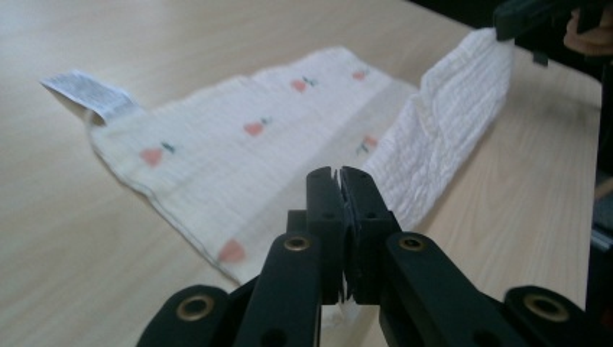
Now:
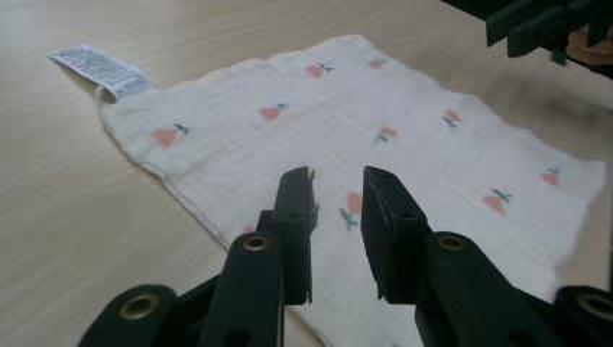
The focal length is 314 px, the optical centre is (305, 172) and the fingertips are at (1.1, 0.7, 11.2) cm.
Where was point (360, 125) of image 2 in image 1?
[343, 136]
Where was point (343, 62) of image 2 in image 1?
[327, 75]
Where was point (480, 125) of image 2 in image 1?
[456, 130]
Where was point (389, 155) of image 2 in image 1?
[369, 164]
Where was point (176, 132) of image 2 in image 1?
[162, 151]
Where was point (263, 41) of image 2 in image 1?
[250, 57]
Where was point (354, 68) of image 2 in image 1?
[338, 81]
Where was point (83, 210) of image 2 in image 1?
[74, 232]
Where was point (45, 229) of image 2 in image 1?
[38, 252]
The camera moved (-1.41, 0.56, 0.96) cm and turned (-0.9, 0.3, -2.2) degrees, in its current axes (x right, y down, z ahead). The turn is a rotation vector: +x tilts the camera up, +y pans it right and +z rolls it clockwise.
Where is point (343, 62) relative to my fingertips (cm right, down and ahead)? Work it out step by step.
In image 1: (327, 75)
Lens distortion: small
Corrected for the turn = (327, 75) rotated by (0.9, -0.3, 2.2) degrees = (329, 71)
Disparity in x = 329 − 343 = -14 px
Pixels from centre = 329 − 305 = 24 px
Depth = (focal length × move right − pixels from centre × move ahead) ÷ disparity = (314 × (-1.41) − 24 × 0.96) ÷ (-14) = (-442.74 − 23.04) ÷ (-14) = -465.78 ÷ (-14) = 33.3 cm
Right of the camera = (x − centre x) × depth ÷ focal length = (343 − 305) × 33.3 ÷ 314 = 4.0 cm
Down from the camera = (y − centre y) × depth ÷ focal length = (62 − 172) × 33.3 ÷ 314 = -11.7 cm
From the fingertips = (right, down, depth) − fingertips = (4.0, -11.7, 33.3) − (1.1, 0.7, 11.2) = (2.9, -12.4, 22.1) cm
Between the fingers? no
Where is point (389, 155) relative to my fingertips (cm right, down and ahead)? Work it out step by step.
In image 1: (369, 164)
Lens distortion: small
Corrected for the turn = (369, 164) rotated by (0.9, -0.3, 2.2) degrees = (368, 162)
Disparity in x = 368 − 389 = -21 px
Pixels from centre = 368 − 305 = 63 px
Depth = (focal length × move right − pixels from centre × move ahead) ÷ disparity = (314 × (-1.41) − 63 × 0.96) ÷ (-21) = (-442.74 − 60.48) ÷ (-21) = -503.22 ÷ (-21) = 24.0 cm
Right of the camera = (x − centre x) × depth ÷ focal length = (389 − 305) × 24.0 ÷ 314 = 6.4 cm
Down from the camera = (y − centre y) × depth ÷ focal length = (155 − 172) × 24.0 ÷ 314 = -1.3 cm
From the fingertips = (right, down, depth) − fingertips = (6.4, -1.3, 24.0) − (1.1, 0.7, 11.2) = (5.3, -2.0, 12.8) cm
Between the fingers? no
